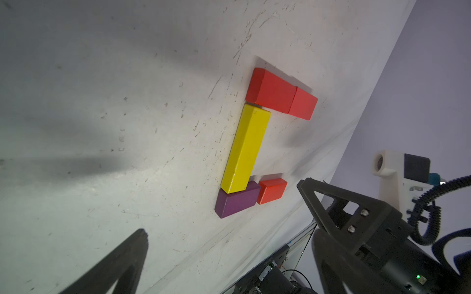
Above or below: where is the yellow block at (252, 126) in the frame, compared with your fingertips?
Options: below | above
above

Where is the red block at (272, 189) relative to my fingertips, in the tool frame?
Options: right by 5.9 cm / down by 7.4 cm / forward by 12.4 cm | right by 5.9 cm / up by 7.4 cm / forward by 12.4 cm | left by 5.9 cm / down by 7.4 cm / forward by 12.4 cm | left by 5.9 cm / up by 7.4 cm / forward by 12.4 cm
right by 5.9 cm / down by 7.4 cm / forward by 12.4 cm

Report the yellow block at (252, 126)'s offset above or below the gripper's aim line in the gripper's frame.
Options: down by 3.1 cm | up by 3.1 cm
up by 3.1 cm

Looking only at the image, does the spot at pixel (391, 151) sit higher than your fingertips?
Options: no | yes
yes

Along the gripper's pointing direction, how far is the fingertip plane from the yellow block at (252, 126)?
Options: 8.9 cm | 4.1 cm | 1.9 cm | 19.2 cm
8.9 cm

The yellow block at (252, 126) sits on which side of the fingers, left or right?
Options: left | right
right

